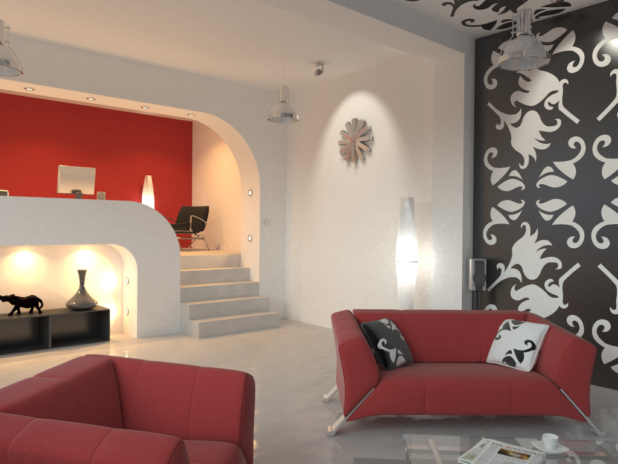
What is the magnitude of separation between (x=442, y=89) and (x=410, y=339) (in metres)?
3.03

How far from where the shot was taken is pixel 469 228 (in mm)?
5830

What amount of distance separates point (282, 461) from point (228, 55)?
4.86 m

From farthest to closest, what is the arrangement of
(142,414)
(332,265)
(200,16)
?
(332,265), (200,16), (142,414)

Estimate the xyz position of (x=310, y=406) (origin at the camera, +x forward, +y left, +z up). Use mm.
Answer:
(4275, -12, -1391)

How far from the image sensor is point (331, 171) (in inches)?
298

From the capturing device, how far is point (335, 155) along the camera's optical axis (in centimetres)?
753

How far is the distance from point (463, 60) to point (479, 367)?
11.0 feet

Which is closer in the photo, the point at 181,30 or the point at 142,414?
the point at 142,414

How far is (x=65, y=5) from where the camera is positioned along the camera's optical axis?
5.06m

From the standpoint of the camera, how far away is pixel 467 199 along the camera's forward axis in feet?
19.0

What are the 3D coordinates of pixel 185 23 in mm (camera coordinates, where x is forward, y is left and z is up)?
(5486, 1265, 2131)

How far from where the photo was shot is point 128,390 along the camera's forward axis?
9.02 ft

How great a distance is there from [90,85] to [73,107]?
3108 mm

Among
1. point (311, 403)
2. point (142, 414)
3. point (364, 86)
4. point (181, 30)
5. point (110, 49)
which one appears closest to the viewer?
point (142, 414)

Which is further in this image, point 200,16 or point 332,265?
point 332,265

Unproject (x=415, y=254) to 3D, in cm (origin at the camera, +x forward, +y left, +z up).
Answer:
(600, -119, -25)

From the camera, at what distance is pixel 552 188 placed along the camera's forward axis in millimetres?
5216

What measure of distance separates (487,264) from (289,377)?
2.43 m

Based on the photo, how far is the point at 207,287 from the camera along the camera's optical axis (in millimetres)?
7468

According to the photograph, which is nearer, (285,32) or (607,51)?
(607,51)

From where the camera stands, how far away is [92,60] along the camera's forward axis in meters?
6.40

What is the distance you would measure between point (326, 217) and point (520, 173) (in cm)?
294
